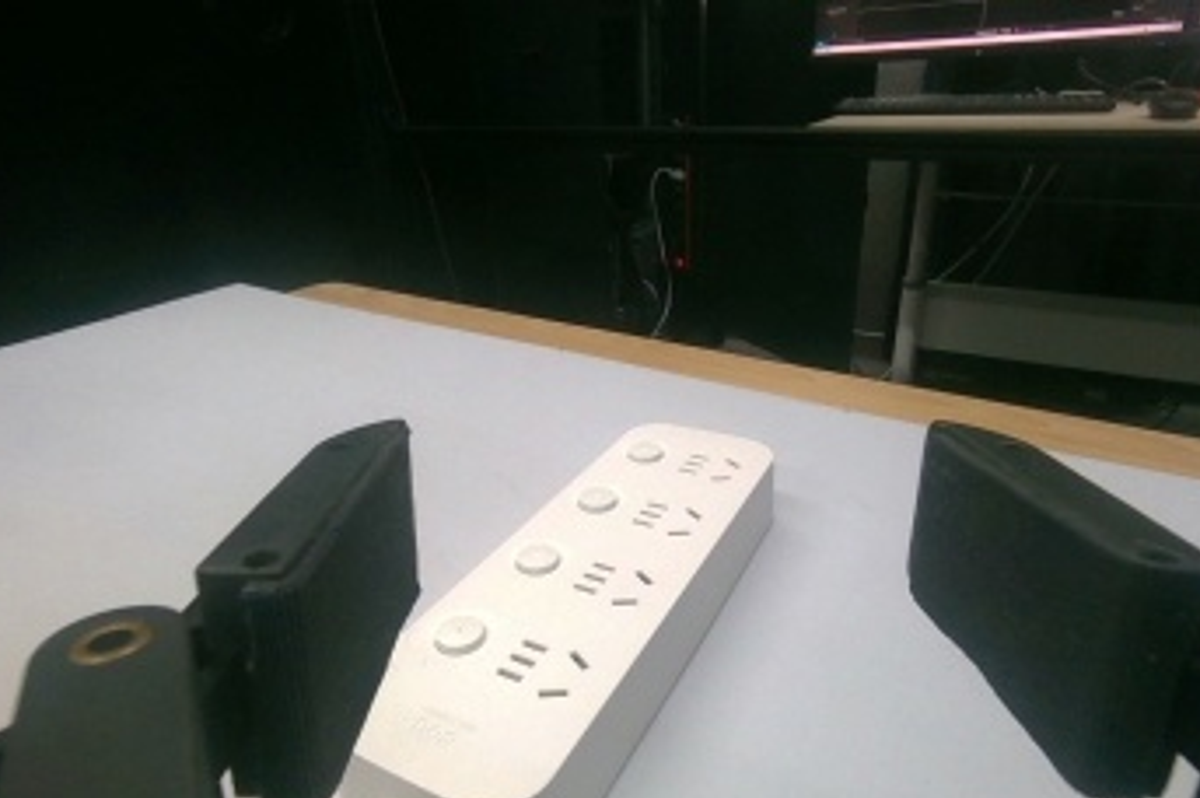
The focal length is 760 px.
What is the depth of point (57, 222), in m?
1.337
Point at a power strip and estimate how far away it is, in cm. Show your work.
Position in the image: (572, 610)
Edge pixels: (451, 589), (657, 715)
Span in pixels = √((657 - 451)² + (715 - 589)²) = 241 px
True span ≈ 7.7 cm
Distance from the camera = focal length · true span / span in pixels = 760 · 7.7 / 241 = 24.3 cm
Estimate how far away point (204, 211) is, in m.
1.584
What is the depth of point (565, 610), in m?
0.240
